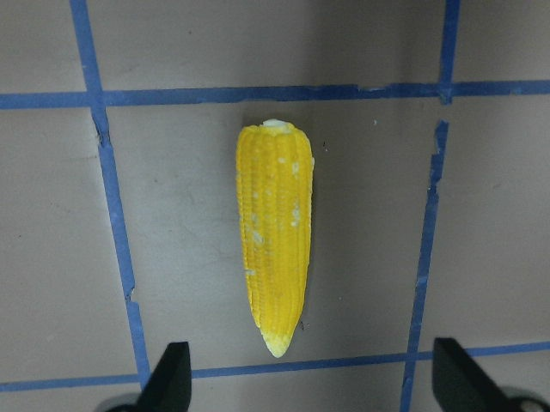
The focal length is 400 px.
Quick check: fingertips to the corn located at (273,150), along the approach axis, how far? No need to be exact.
9 centimeters
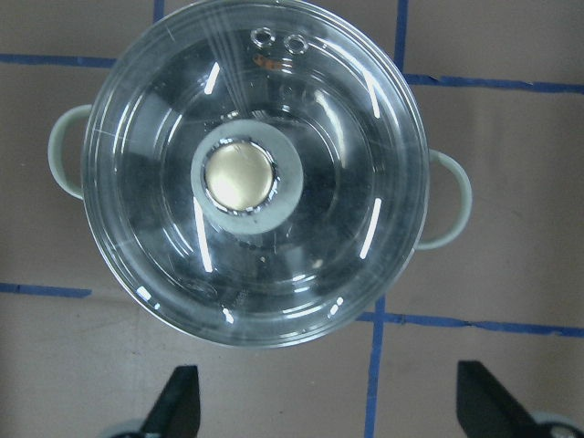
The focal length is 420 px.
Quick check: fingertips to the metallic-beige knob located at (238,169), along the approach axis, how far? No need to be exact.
8 centimeters
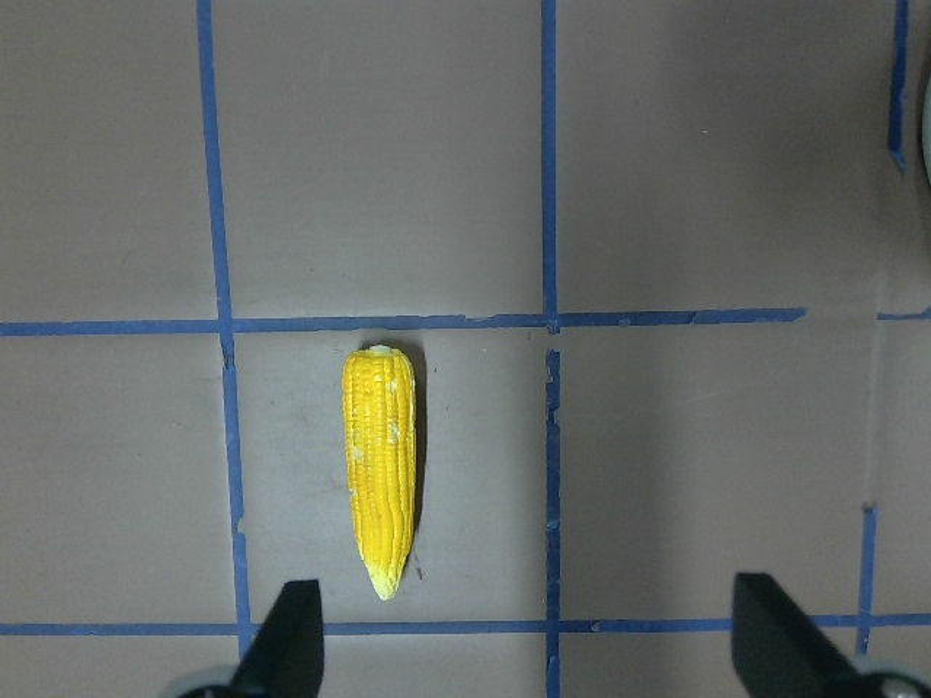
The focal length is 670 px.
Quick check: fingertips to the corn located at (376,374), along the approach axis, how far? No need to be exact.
29 centimeters
